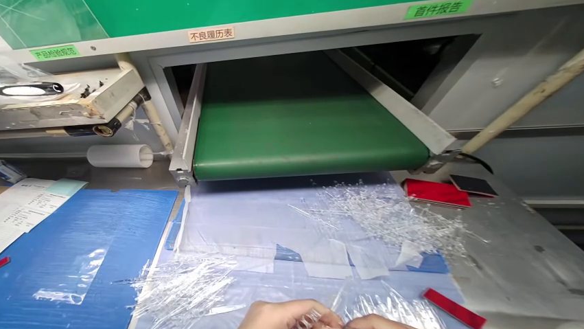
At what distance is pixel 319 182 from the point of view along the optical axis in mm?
569

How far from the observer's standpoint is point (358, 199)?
0.519m

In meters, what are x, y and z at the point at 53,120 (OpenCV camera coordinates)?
(-0.353, -0.097, 0.247)

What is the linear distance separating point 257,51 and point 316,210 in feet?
1.397

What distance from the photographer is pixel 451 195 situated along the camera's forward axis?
0.582 metres

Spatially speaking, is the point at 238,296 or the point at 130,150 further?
the point at 130,150

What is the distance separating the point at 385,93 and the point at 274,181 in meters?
0.349

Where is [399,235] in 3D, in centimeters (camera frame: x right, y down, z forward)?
(18.5, 17.3, 45.7)

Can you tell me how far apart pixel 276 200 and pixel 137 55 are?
486 millimetres

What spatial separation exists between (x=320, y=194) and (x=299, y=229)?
12.9cm

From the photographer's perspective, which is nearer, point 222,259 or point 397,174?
point 222,259

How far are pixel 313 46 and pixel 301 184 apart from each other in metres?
0.353

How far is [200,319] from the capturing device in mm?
280

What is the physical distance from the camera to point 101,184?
0.485m

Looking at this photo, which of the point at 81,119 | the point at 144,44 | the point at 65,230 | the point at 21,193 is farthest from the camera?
the point at 21,193

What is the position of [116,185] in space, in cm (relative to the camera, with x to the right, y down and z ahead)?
(-47.4, 6.8, 48.7)

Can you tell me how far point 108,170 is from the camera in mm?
517

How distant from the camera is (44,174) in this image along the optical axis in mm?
476

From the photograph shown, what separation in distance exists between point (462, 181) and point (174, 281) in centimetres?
66.7

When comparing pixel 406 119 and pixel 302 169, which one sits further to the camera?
pixel 406 119

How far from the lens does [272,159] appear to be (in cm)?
42.8

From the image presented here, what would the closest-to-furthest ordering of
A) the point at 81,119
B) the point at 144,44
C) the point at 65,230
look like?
1. the point at 81,119
2. the point at 144,44
3. the point at 65,230

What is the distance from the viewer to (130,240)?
364 mm
